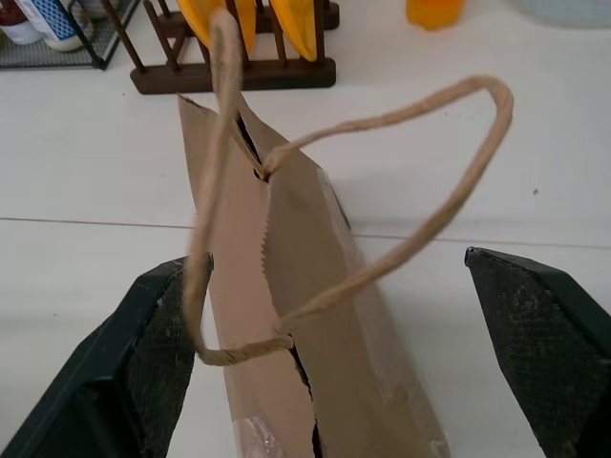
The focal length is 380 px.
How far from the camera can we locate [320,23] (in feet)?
1.12

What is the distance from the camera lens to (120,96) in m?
0.41

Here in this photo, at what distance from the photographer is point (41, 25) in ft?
1.40

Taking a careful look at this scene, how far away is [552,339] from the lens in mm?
68

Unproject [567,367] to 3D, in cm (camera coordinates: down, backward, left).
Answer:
(2.4, -6.4, -4.6)

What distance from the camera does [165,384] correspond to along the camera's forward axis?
72 millimetres

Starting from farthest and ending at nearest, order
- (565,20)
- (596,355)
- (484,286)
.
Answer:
(565,20)
(484,286)
(596,355)

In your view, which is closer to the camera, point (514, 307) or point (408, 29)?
point (514, 307)

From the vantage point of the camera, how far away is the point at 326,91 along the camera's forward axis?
37.9 cm

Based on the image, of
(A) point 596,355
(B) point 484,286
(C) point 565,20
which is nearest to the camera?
(A) point 596,355

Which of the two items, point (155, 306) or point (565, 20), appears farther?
point (565, 20)

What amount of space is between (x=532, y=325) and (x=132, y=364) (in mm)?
74

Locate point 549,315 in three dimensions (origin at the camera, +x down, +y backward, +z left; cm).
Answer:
(1.6, -6.8, -4.6)

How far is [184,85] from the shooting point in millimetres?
392

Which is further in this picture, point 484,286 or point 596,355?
point 484,286

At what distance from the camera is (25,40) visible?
0.47 m

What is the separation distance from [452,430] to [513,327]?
0.15 m

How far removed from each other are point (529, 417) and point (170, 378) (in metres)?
0.07

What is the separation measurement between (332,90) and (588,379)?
0.36 metres

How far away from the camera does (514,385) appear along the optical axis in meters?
0.08

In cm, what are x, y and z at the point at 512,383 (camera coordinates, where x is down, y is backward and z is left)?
(3.3, -8.1, -4.6)
